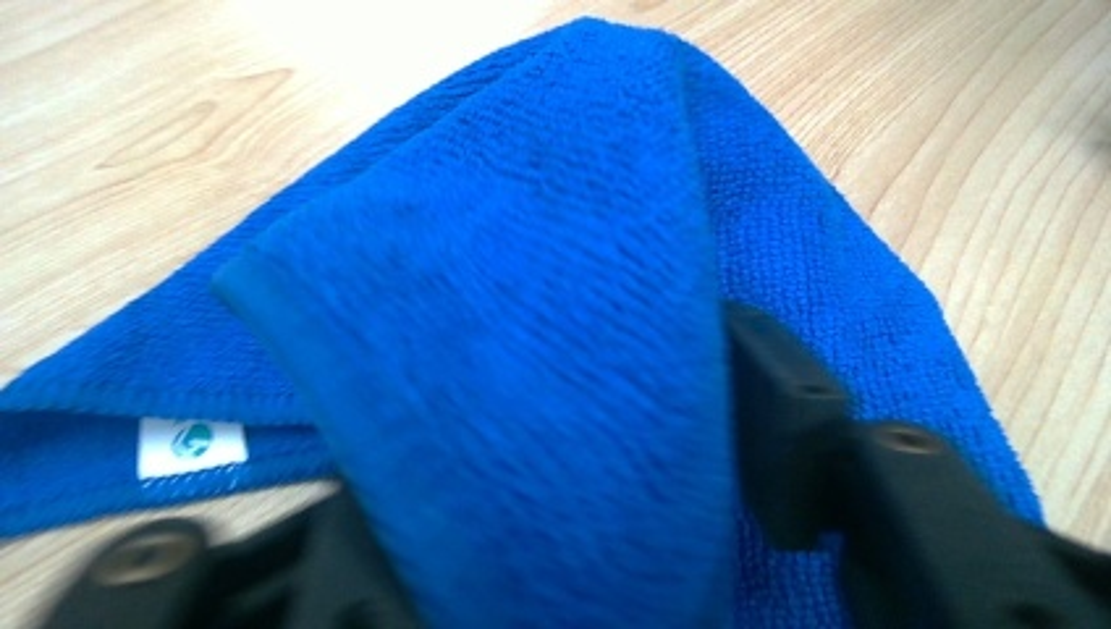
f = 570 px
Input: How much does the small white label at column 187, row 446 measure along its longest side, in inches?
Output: 0.7 inches
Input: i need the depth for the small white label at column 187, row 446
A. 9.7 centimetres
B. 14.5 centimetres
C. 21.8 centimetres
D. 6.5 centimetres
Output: A
